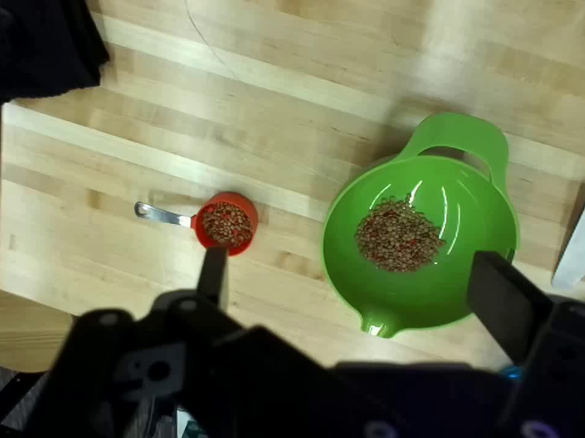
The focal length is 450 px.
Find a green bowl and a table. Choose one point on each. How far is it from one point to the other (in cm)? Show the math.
Green bowl: pixel (428, 295), depth ≈ 50.4 cm
Table: pixel (275, 145), depth ≈ 51.2 cm
Gap across the image ≈ 24.3 cm
Depth gap = 51.2 − 50.4 = 0.8 cm
Straight-line distance = √(gap across the image² + depth gap²) = √(24.3² + 0.8²) = 24.3 cm
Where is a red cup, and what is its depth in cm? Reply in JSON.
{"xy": [228, 199], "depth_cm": 51.1}
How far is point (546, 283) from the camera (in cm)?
52.3
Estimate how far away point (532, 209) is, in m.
0.50
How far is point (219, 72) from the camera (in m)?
0.49
